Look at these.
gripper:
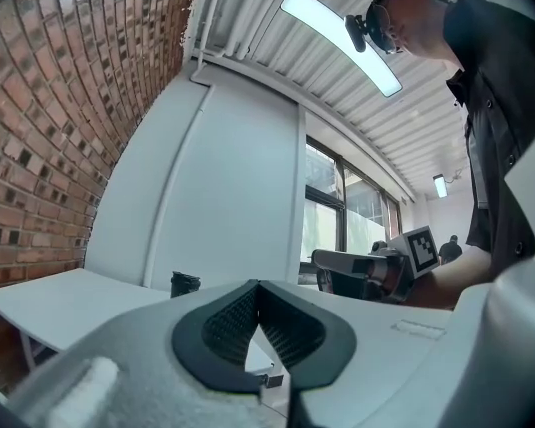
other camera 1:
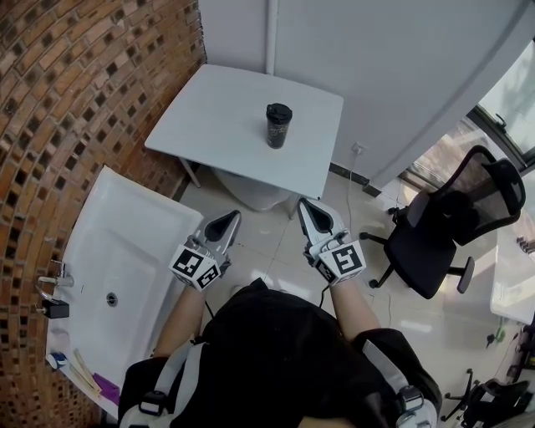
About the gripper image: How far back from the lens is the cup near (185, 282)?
359 mm
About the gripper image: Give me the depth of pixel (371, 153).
2089 mm
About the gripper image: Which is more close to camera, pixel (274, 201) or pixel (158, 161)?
pixel (158, 161)
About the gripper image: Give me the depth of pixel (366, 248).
2200 mm
